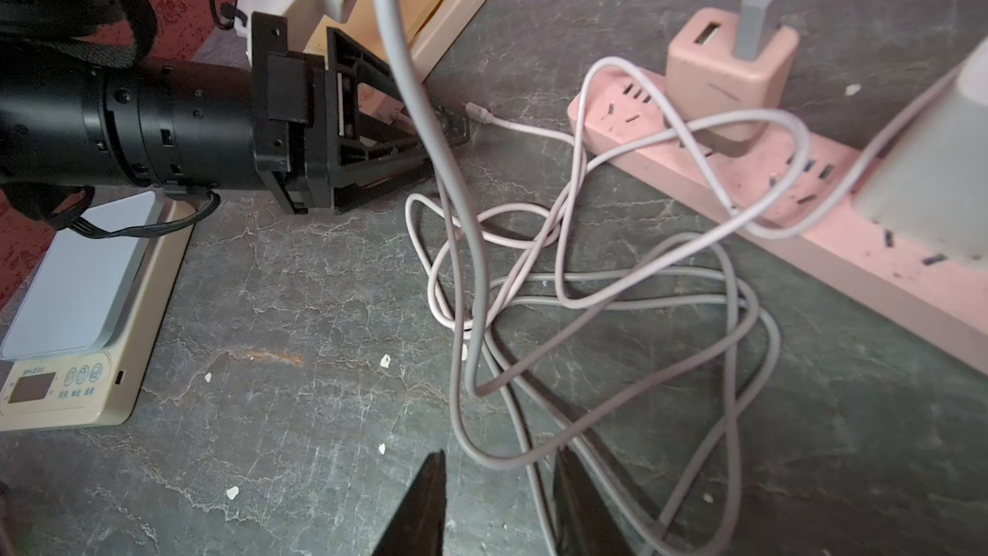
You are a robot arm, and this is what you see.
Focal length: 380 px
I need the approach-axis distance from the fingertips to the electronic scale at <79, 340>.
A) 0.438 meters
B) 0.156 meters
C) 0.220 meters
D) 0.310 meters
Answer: B)
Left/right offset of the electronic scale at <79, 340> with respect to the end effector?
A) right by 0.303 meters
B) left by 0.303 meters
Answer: B)
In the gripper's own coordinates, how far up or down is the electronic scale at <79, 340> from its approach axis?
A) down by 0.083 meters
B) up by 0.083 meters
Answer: A)
